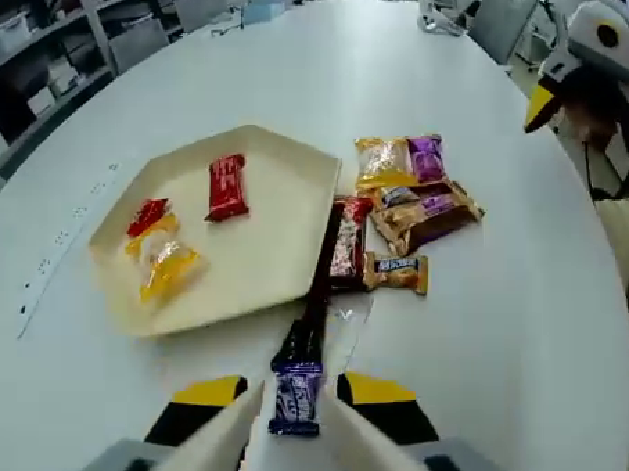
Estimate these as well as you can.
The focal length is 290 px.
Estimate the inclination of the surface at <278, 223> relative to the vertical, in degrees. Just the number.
89
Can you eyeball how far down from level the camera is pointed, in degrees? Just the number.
51
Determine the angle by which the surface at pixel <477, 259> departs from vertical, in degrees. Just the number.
90
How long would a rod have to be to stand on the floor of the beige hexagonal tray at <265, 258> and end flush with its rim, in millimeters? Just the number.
24
